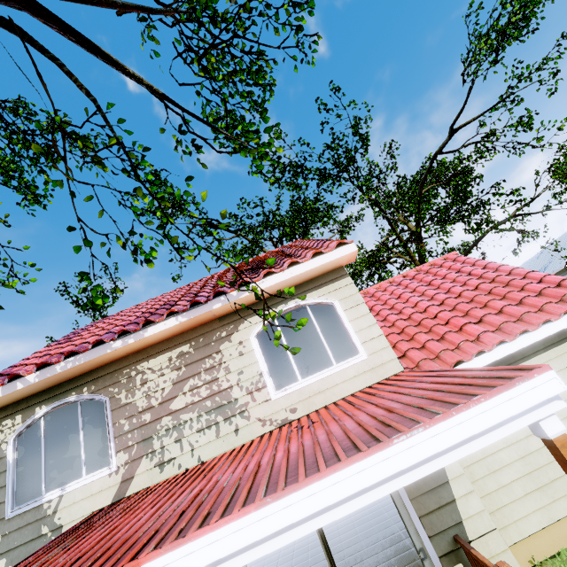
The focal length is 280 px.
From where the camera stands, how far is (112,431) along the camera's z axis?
537 cm

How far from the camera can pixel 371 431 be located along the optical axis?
101 inches

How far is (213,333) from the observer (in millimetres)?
6000

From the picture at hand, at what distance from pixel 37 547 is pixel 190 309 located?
4557 mm

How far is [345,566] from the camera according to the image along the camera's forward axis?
6.63 metres

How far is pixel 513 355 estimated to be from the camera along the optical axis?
6.27 meters

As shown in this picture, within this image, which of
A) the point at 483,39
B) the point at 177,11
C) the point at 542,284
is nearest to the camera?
the point at 177,11

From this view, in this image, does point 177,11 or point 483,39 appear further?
point 483,39

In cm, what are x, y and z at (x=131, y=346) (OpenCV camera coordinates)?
(-306, 128, 572)

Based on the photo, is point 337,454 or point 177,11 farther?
point 177,11

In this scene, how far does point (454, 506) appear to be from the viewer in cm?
443

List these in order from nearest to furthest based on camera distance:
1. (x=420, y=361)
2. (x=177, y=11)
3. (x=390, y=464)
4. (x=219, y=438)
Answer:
(x=390, y=464), (x=177, y=11), (x=219, y=438), (x=420, y=361)

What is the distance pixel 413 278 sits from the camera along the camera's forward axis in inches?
394

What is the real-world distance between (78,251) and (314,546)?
10.2 metres

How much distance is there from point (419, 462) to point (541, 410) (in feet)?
3.47

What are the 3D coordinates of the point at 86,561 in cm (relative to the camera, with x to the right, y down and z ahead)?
(-176, 248, 253)

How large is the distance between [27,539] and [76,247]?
5425mm

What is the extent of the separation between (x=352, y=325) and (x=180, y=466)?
4.08 meters

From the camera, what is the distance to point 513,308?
6633 millimetres

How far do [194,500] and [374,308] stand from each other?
7206 millimetres

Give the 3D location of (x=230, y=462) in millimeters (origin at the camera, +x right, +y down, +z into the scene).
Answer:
(-730, 2486, 3928)

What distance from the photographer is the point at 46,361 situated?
18.1ft
